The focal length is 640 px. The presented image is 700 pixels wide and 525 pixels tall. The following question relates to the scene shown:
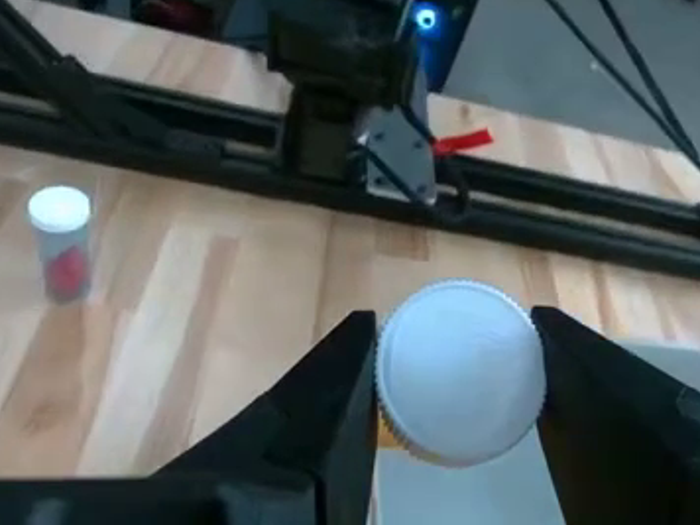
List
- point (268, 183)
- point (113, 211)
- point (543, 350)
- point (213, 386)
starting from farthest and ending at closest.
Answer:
point (268, 183)
point (113, 211)
point (213, 386)
point (543, 350)

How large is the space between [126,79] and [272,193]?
163 millimetres

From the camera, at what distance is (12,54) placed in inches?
14.90

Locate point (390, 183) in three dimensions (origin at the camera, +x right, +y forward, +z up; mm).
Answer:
(29, 438, 54)

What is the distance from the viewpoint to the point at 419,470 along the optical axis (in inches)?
12.85

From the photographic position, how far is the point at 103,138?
0.43m

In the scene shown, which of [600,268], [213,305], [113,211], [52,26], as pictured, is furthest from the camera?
[52,26]

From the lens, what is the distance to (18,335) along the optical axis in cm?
33.7

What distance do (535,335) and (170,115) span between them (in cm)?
40.7

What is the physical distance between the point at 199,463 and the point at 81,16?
0.58 meters

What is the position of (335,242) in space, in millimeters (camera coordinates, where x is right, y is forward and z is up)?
(-9, 428, 14)

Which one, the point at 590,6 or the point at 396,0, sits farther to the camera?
the point at 590,6

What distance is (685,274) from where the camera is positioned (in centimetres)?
47.7

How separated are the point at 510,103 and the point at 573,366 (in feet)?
7.99

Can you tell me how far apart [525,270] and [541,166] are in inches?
5.14

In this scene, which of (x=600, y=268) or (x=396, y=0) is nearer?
(x=396, y=0)

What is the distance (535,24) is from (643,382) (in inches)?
126.40

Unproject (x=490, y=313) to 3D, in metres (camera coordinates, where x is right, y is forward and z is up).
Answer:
(0.022, 0.098, -0.008)

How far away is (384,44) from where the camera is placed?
0.35 m

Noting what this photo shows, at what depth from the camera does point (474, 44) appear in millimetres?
2651

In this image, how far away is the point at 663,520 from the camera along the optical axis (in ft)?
0.20

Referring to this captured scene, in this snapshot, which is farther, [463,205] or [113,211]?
[463,205]

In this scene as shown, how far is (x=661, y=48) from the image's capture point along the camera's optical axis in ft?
10.18
